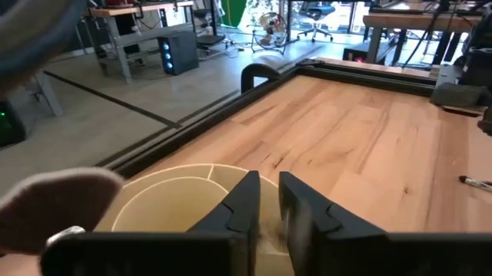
Along where the gripper points, the separation between its tips and the cup at (169,201) is 1.1 inches.
The left/right displacement of the cup at (169,201) relative to the tool tip is 2.2 inches to the left.
For the arm to point straight at the cup at (169,201), its up/down shift in the gripper's own frame is 1.1 inches down.
